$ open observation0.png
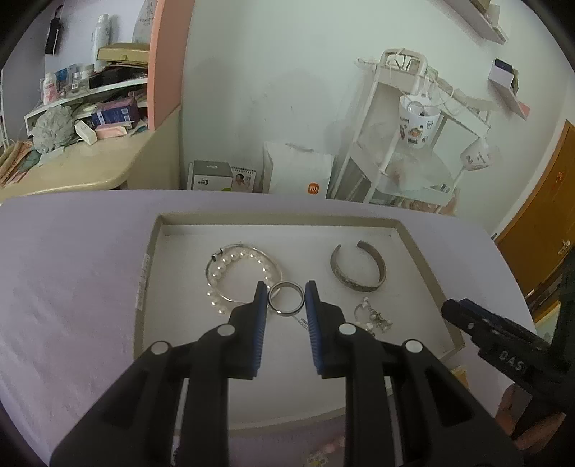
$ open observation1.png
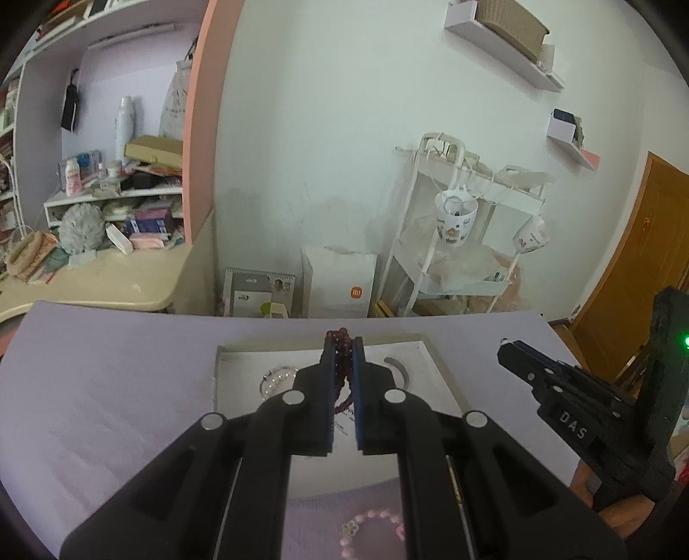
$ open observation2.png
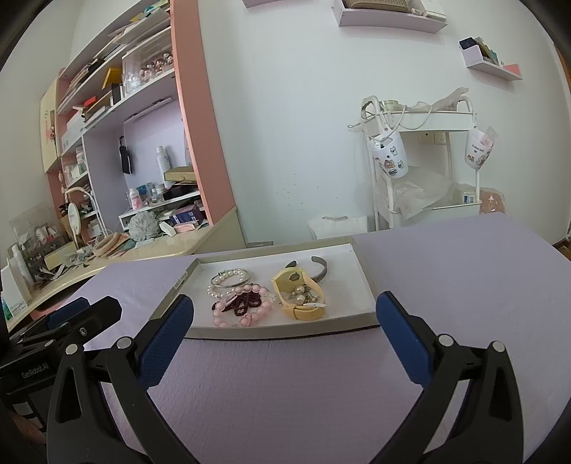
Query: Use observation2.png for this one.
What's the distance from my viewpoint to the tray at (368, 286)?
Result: 25.8cm.
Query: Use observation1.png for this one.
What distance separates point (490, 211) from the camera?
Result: 85.0cm.
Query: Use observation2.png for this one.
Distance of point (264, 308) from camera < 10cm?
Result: No.
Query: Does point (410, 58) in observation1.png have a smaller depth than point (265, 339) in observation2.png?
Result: No.
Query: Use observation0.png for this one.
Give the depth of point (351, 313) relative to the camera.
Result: 19.2cm.
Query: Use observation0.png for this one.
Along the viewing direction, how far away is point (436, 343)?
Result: 17.7cm.
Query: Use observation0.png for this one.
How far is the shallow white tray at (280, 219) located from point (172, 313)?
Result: 14.2cm.
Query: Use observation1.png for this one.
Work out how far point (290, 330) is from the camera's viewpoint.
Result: 36.8cm.
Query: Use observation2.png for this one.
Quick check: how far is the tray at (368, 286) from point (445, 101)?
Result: 61.4cm.
